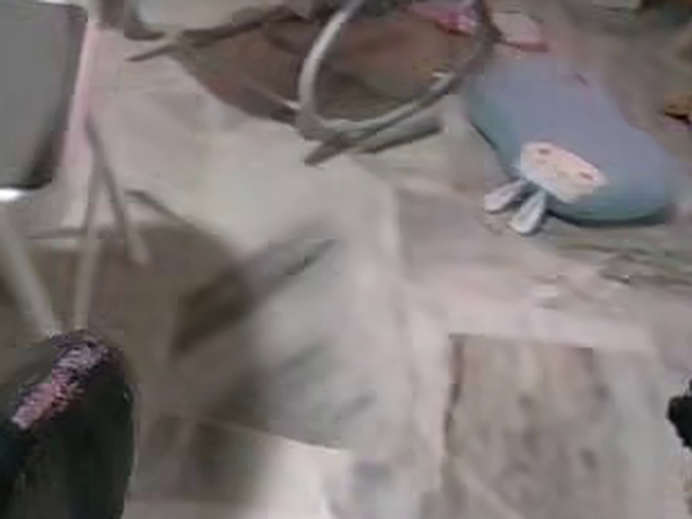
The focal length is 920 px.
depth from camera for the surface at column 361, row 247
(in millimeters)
1394
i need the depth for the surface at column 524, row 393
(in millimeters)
1197
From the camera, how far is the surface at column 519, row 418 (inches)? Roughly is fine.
46
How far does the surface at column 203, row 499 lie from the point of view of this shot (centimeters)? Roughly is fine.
100
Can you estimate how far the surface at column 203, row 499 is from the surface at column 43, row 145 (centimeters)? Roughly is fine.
43
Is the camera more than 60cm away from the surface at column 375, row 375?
yes
